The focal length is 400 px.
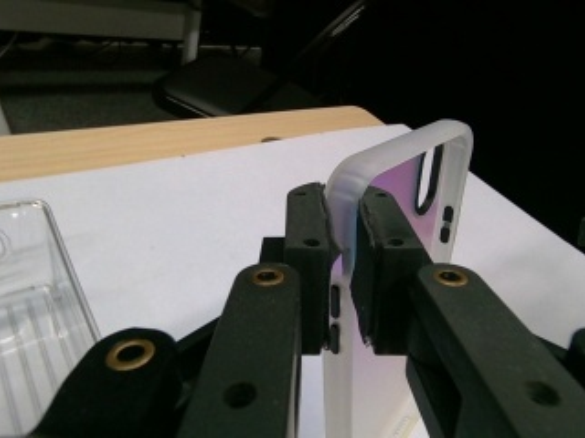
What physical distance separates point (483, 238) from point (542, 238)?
107 millimetres

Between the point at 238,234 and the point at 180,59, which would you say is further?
the point at 180,59

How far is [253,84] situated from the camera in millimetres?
1101

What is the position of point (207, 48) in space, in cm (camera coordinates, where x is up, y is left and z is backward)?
(95.7, 47.2, -223.9)

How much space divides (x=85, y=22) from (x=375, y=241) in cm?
175.6

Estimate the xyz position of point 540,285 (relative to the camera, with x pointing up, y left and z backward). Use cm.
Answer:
(-7.4, -27.5, -42.4)

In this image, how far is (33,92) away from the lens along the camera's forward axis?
1.570 m

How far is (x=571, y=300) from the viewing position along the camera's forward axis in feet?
1.376

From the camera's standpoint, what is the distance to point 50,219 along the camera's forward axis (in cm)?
22.3

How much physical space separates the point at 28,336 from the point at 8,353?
0.042ft

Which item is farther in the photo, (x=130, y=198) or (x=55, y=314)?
(x=130, y=198)

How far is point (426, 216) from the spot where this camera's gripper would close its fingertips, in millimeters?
73

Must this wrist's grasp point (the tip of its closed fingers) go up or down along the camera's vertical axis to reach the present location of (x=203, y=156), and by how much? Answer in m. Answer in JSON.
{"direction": "up", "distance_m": 0.070}

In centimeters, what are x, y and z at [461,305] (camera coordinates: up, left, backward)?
(-1.4, -2.7, -6.2)

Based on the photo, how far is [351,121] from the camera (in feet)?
2.136

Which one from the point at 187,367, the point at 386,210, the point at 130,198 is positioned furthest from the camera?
the point at 130,198

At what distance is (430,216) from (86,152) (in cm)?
37.0

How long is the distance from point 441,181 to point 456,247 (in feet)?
0.973

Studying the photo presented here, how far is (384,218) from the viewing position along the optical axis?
8.8cm

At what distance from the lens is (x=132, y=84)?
5.963 feet

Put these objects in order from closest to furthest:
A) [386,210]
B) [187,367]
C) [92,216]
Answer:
1. [187,367]
2. [386,210]
3. [92,216]

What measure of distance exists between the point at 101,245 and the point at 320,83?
1273mm

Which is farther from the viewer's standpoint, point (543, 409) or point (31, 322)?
point (31, 322)

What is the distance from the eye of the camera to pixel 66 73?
5.684 feet

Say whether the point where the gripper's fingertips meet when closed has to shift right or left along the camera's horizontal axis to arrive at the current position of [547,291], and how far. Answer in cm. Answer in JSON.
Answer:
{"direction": "right", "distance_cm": 26.6}

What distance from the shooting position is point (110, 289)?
286 mm

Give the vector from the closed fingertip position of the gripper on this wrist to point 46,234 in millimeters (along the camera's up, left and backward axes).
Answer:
(-7, 163, -133)
